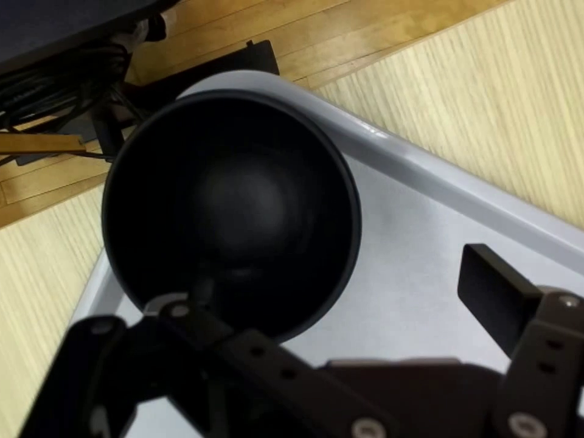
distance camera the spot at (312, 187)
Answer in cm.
Around 23.7 centimetres.
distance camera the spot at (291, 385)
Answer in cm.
Around 8.0 centimetres.
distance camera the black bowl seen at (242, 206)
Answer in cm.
Around 25.4 centimetres.
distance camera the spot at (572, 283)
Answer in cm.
Around 26.2 centimetres.
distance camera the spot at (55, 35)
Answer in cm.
Around 20.7 centimetres.
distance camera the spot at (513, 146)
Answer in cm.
Around 25.4 centimetres.
